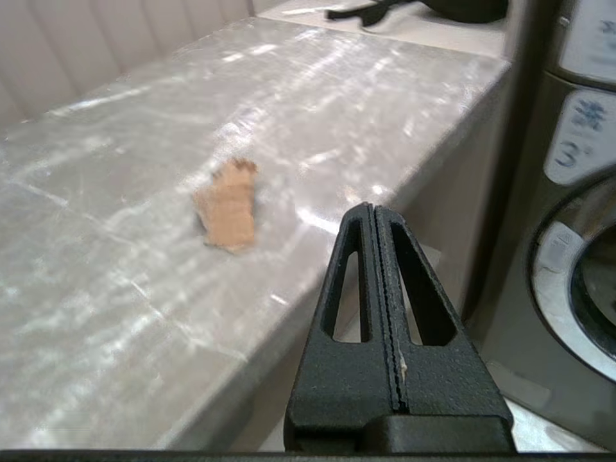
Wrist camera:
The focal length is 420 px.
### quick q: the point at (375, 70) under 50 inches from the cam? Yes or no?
Yes.

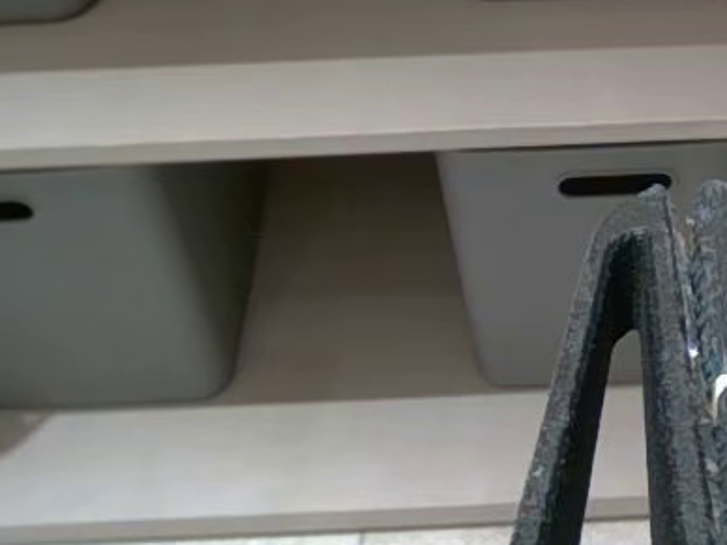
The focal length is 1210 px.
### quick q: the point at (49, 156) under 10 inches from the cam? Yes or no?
No.

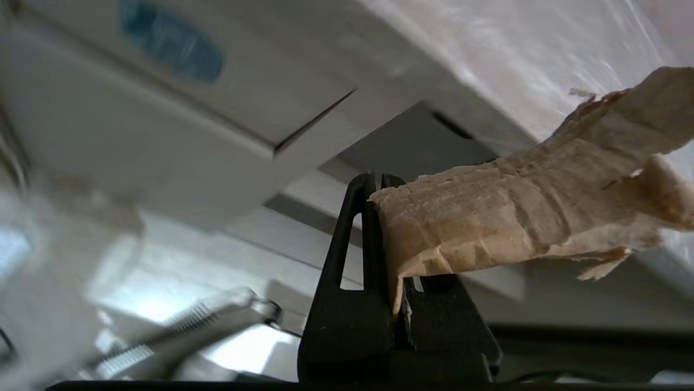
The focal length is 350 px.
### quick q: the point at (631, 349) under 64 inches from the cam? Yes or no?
Yes.

